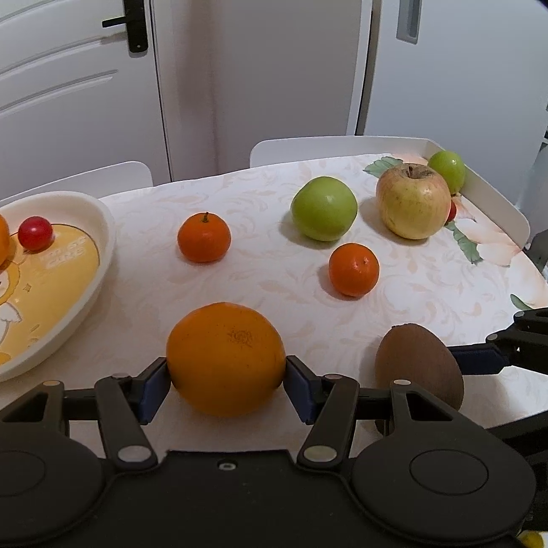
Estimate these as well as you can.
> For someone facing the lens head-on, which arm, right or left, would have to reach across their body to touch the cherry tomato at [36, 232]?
Left.
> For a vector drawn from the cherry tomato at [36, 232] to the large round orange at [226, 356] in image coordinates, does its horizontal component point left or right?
Right.
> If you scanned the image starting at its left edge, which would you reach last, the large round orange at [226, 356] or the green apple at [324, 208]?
The green apple.
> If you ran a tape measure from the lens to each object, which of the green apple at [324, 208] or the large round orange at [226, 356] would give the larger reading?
The green apple.
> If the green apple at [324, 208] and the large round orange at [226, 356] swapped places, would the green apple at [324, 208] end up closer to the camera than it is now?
Yes.
